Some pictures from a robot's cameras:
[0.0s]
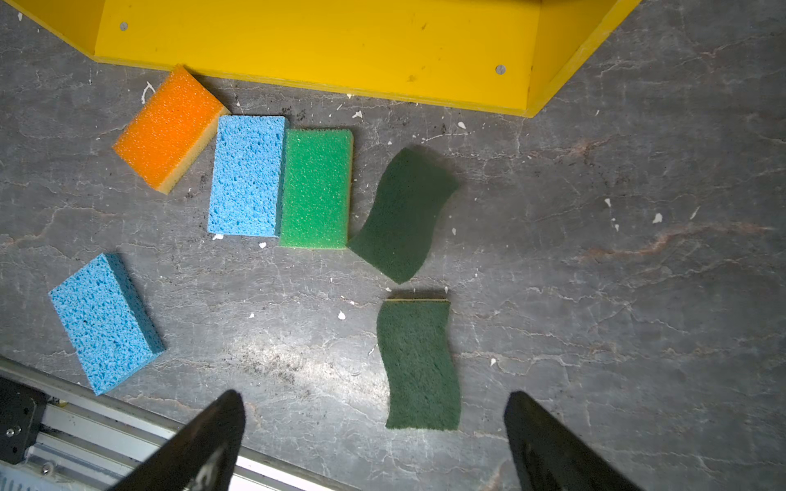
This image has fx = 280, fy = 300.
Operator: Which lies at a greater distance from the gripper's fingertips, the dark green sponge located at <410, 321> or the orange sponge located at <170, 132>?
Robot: orange sponge
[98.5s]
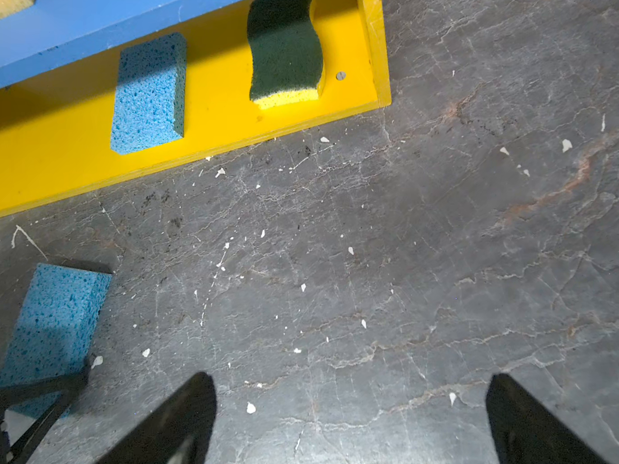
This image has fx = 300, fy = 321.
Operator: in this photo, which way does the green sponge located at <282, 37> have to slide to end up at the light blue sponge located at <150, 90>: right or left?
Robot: left
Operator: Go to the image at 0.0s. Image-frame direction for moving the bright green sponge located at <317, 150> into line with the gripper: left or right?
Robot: right
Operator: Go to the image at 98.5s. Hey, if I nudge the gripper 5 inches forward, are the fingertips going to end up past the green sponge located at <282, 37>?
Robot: no
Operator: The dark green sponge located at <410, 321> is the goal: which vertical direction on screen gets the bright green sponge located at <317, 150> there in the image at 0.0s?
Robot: down
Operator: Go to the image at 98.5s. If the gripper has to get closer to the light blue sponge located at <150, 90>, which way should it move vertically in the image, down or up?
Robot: up
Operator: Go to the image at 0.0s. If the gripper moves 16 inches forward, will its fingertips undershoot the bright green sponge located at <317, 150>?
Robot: no
